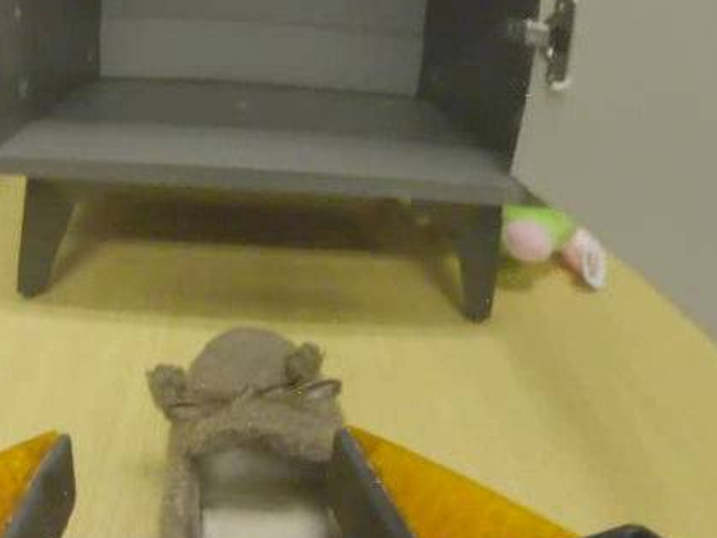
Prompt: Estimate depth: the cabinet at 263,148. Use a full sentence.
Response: The depth at the cabinet at 263,148 is 32 cm.

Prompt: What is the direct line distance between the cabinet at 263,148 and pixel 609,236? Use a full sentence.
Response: The direct distance between the cabinet at 263,148 and pixel 609,236 works out to 20 cm.

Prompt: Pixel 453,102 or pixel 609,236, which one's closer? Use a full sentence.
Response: Of pixel 609,236 and pixel 453,102, the lower depth value goes to pixel 609,236.

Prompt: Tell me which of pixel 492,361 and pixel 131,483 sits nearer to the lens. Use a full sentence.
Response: Checking pixel 492,361 against pixel 131,483, the one with less depth is pixel 131,483.

